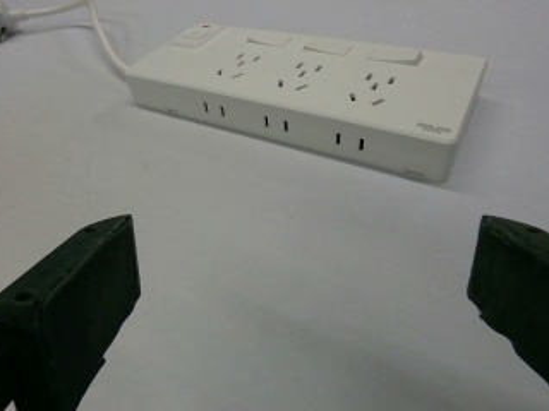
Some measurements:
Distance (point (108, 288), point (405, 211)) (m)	0.135
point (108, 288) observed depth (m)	0.079
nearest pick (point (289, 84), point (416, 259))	point (416, 259)
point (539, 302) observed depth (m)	0.073
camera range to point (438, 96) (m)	0.190
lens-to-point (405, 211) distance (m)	0.172
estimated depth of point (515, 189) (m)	0.175
